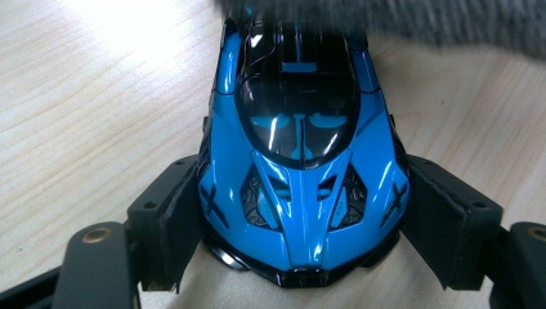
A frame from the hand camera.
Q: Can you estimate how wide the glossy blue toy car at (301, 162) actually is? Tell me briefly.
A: 0.060 metres, roughly.
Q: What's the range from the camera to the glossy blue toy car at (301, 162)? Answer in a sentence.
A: The depth is 0.079 metres.
